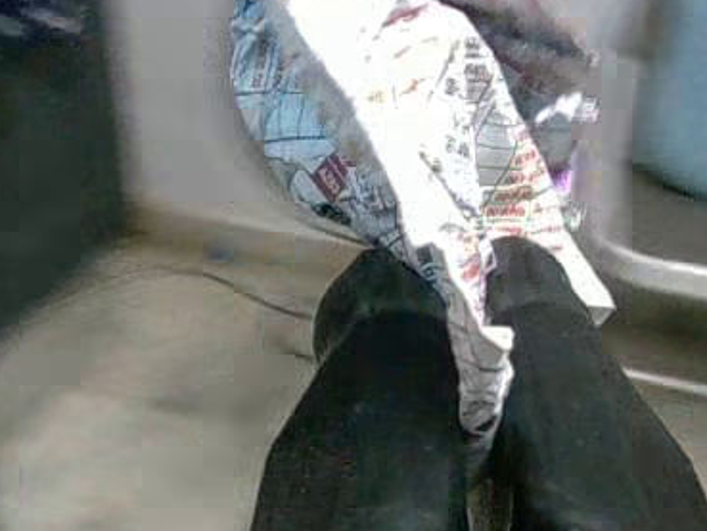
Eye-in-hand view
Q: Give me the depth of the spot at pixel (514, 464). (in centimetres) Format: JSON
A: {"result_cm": 6.1}
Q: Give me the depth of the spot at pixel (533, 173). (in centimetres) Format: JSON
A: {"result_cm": 9.9}
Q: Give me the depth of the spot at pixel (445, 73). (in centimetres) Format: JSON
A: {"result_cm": 8.3}
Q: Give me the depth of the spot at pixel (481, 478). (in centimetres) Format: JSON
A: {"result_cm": 6.6}
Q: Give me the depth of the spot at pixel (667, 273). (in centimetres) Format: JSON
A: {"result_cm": 93.9}
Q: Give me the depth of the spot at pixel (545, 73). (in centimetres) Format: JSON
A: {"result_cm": 11.7}
